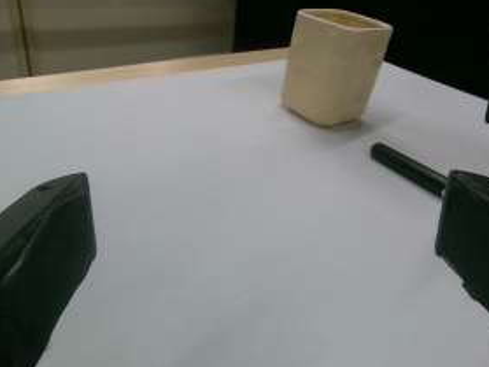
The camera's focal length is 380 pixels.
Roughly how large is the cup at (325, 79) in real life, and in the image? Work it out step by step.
Real size ≈ 13.5 cm
Opposite edges: (311, 122), (348, 12)
Apparent size = √((348 − 311)² + (122 − 12)²) = 116 px
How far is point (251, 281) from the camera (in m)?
0.229
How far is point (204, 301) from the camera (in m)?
0.213
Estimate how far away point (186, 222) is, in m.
0.265
